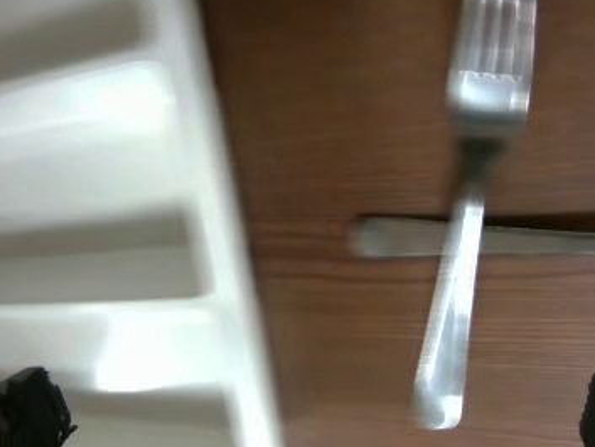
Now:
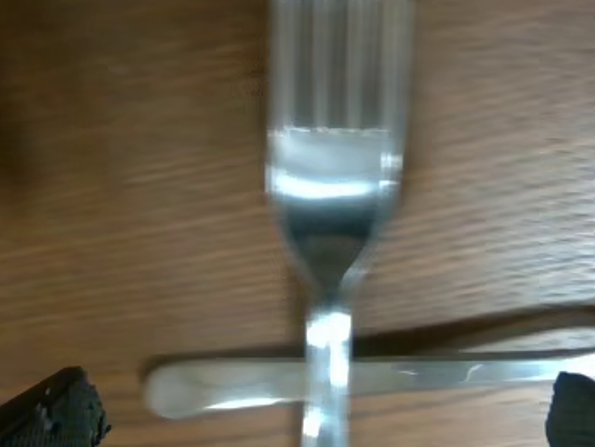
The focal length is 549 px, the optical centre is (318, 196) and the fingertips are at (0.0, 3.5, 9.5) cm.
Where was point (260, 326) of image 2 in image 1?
[429, 200]
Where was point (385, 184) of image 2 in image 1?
[515, 108]
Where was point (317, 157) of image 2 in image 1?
[479, 88]
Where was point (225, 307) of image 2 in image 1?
[412, 184]
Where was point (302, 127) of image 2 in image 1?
[469, 71]
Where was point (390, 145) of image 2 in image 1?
[519, 88]
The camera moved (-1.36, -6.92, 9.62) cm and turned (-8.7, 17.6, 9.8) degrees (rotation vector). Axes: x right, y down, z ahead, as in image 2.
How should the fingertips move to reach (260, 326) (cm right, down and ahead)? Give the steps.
Same point in image 1: (429, 200)
Lens distortion: small
Without the rotation = (429, 200) rotated by (8.7, -17.6, -9.8) degrees = (251, 112)
Parallax in y = 112 - 326 = -214 px
Pixels from centre = 112 - 196 = -84 px
Depth = (focal length · move down - pixels from centre · move ahead) / parallax = (549 · (-6.92) - (-84) · 9.62) / (-214) = (-3799.08 - (-808.08)) / (-214) = -2991 / (-214) = 14.0 cm
Right of the camera = (x - centre x) · depth / focal length = (260 - 318) · 14.0 / 549 = -1.5 cm
Down from the camera = (y - centre y) · depth / focal length = (326 - 196) · 14.0 / 549 = 3.3 cm
From the fingertips = (right, down, depth) - fingertips = (-1.5, 3.3, 14.0) - (0.0, 3.5, 9.5) = (-1.5, -0.2, 4.5) cm
Between the fingers? no
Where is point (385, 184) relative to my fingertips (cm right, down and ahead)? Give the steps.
Same point in image 1: (515, 108)
Lens distortion: small
Without the rotation = (515, 108) rotated by (8.7, -17.6, -9.8) degrees = (319, 9)
Parallax in y = 9 - 184 = -175 px
Pixels from centre = 9 - 196 = -187 px
Depth = (focal length · move down - pixels from centre · move ahead) / parallax = (549 · (-6.92) - (-187) · 9.62) / (-175) = (-3799.08 - (-1798.94)) / (-175) = -2000.14 / (-175) = 11.4 cm
Right of the camera = (x - centre x) · depth / focal length = (385 - 318) · 11.4 / 549 = 1.4 cm
Down from the camera = (y - centre y) · depth / focal length = (184 - 196) · 11.4 / 549 = -0.2 cm
From the fingertips = (right, down, depth) - fingertips = (1.4, -0.2, 11.4) - (0.0, 3.5, 9.5) = (1.4, -3.7, 1.9) cm
Between the fingers? no
